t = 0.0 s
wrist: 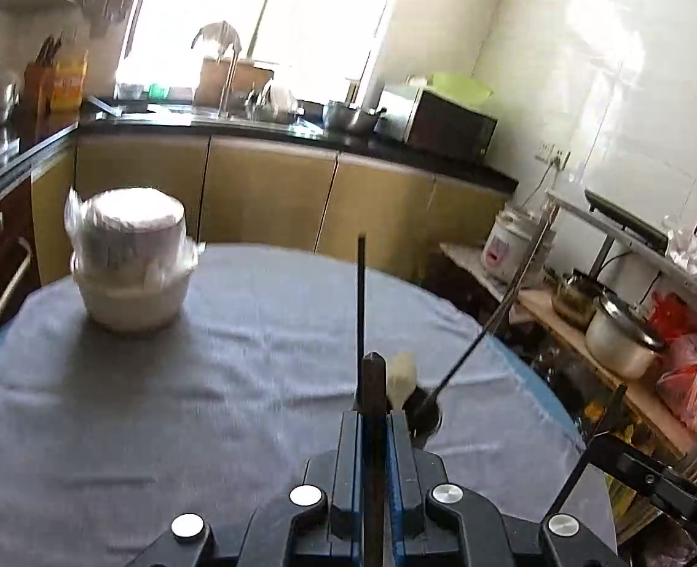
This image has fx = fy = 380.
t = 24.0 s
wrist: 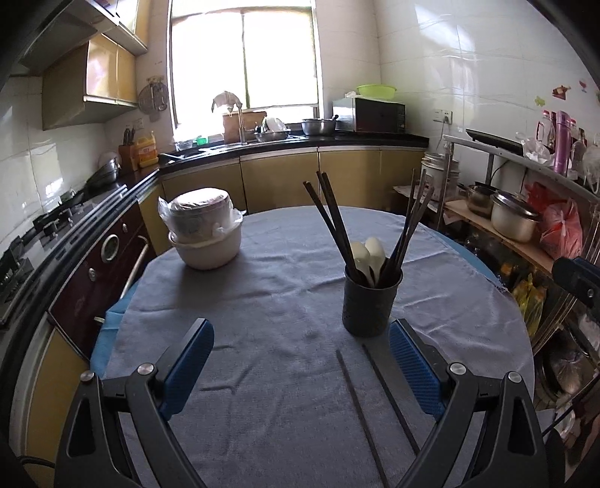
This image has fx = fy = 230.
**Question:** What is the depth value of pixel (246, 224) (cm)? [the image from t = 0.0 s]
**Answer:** 122

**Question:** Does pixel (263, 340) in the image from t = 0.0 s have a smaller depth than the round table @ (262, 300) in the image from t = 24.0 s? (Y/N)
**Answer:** N

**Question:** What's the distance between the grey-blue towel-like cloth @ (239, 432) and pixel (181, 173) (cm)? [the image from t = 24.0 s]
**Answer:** 115

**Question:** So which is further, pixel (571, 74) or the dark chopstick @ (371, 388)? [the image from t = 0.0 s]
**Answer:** pixel (571, 74)

